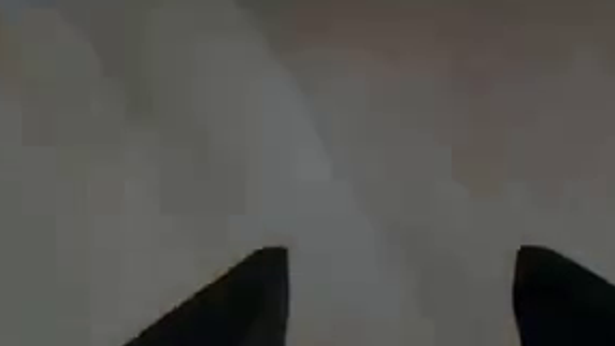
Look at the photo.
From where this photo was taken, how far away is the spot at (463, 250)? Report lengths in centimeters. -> 20.1 cm.
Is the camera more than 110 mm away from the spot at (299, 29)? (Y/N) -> Y.
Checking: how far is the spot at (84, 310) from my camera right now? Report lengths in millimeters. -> 203 mm.
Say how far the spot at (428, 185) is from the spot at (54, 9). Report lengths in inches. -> 5.9 in.
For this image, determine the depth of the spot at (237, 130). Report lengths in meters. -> 0.225 m.
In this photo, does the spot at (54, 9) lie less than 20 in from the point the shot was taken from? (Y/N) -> Y.
